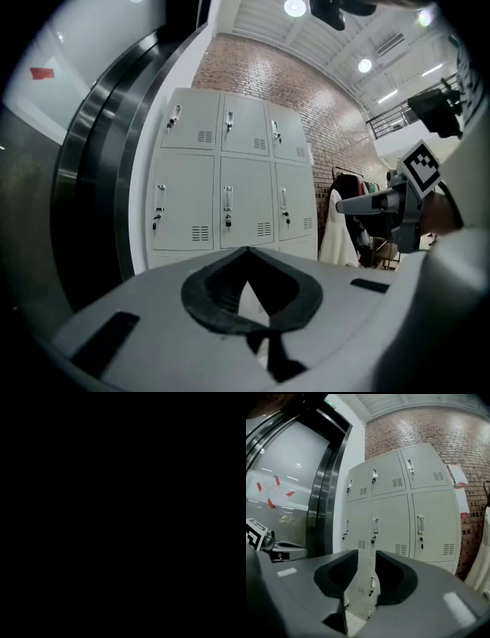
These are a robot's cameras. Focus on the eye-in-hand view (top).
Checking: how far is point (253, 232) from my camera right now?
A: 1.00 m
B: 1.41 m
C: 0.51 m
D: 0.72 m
C
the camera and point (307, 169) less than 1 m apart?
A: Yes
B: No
A
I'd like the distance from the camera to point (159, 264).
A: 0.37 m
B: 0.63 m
A
